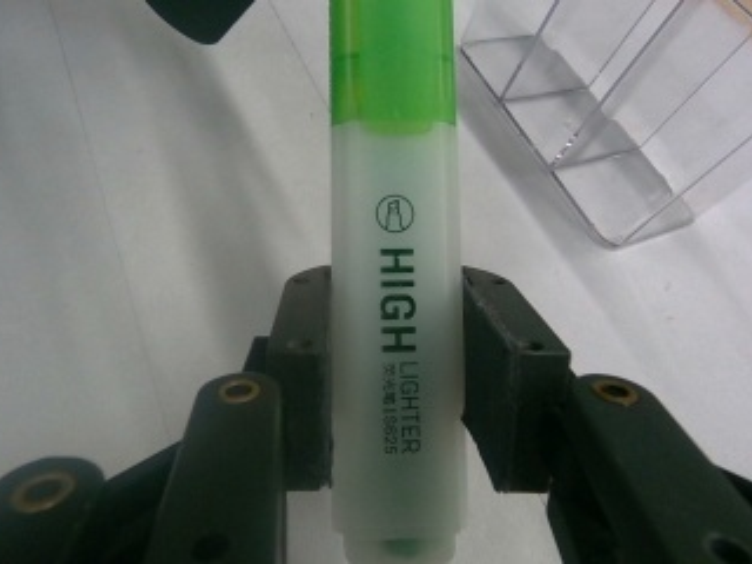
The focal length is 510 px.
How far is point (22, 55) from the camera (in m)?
0.188
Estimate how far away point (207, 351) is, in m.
0.148
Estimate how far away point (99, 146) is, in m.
0.175
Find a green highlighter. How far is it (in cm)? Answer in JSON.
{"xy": [395, 346], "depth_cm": 7.7}
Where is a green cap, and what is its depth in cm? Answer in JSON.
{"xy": [388, 34], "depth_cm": 7.7}
